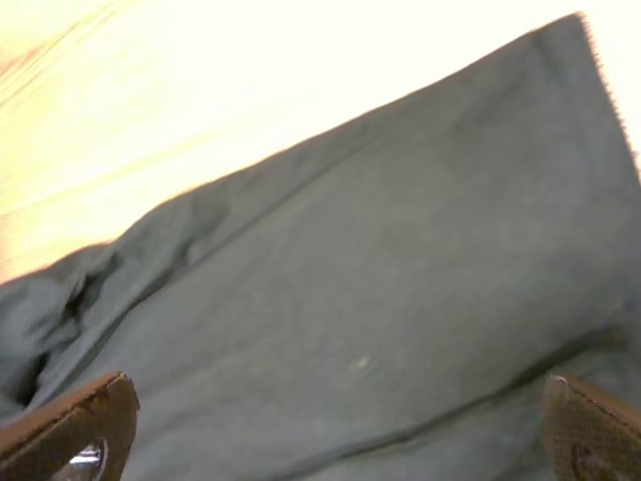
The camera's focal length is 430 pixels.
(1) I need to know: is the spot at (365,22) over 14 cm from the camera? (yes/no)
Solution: yes
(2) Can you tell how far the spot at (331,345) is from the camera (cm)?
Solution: 27.4
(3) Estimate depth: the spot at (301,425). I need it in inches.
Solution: 11.0
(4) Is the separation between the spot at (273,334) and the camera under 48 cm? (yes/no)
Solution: yes
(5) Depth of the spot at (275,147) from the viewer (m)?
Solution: 0.309
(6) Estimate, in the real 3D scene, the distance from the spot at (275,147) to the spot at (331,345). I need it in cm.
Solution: 14.2
